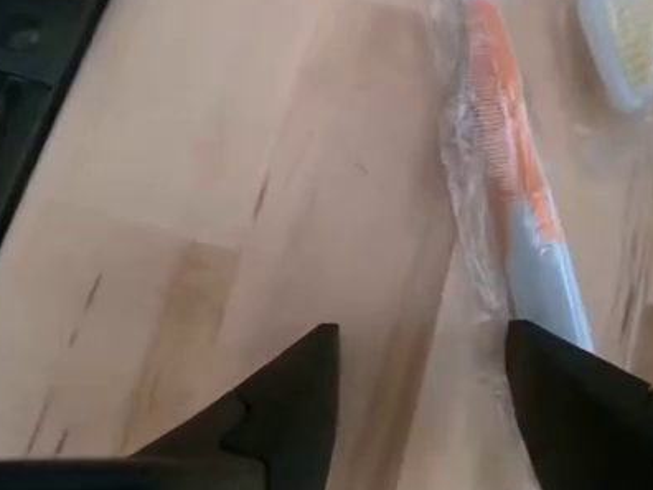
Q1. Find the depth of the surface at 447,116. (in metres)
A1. Approx. 0.122m.

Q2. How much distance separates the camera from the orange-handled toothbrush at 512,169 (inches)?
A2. Approx. 4.4in.

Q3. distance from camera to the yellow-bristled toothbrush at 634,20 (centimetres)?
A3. Approx. 12.3cm.

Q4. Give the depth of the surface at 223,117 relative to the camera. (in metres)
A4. Approx. 0.125m.

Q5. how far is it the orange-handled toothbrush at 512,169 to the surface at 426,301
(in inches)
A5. Approx. 1.3in.

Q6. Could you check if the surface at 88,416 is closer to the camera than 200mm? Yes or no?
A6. Yes.

